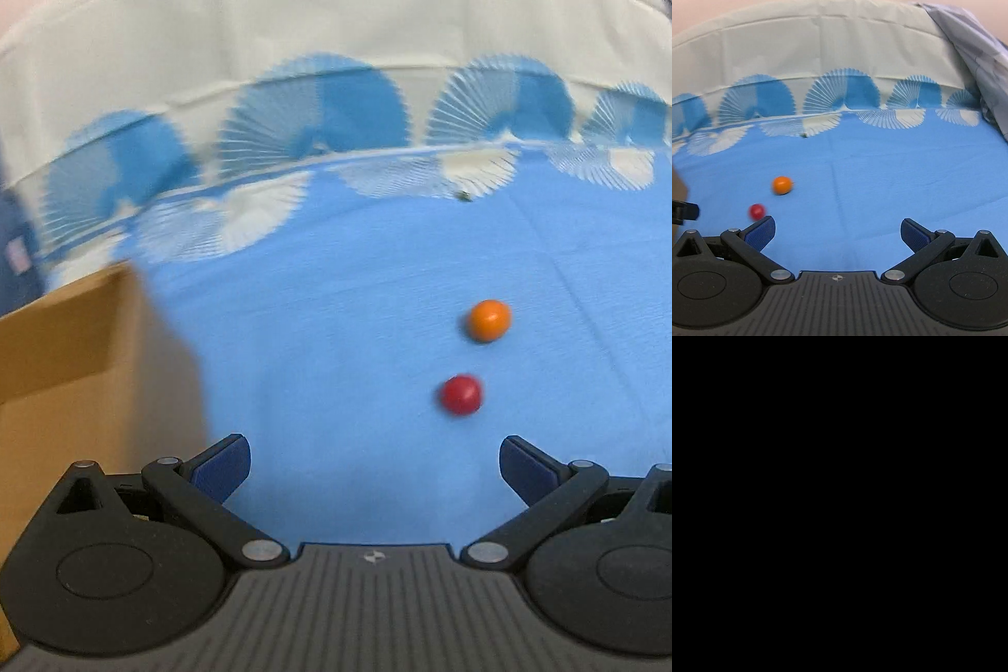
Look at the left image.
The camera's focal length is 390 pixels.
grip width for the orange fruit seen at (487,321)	4.0 centimeters
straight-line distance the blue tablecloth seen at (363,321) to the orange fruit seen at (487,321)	11.0 centimeters
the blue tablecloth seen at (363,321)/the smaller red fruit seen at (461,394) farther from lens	the blue tablecloth
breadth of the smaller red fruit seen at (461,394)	3.5 centimeters
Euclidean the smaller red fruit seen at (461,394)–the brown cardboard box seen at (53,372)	37.2 centimeters
